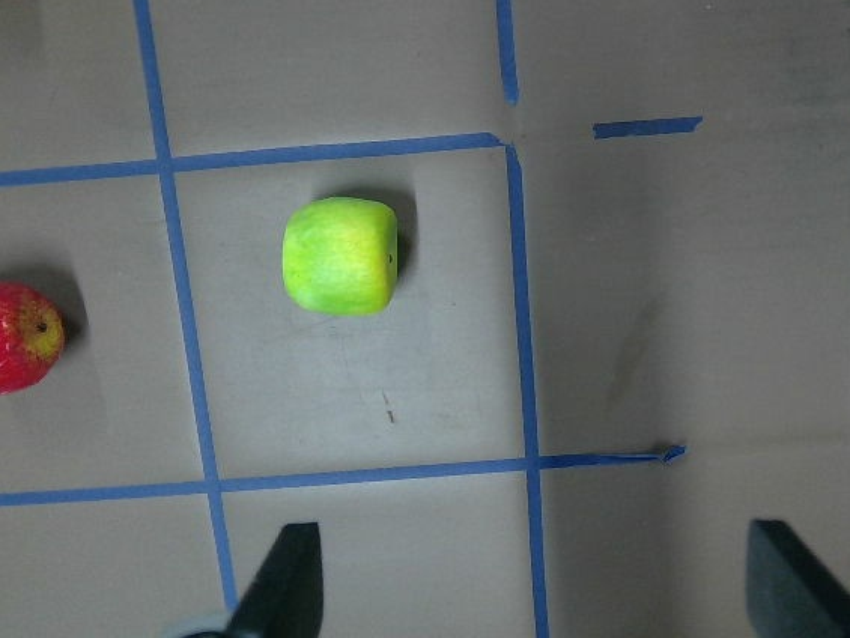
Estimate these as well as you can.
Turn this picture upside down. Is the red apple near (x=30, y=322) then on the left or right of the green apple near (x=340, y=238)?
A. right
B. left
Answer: A.
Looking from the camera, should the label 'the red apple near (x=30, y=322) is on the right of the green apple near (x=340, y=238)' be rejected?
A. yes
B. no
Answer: A.
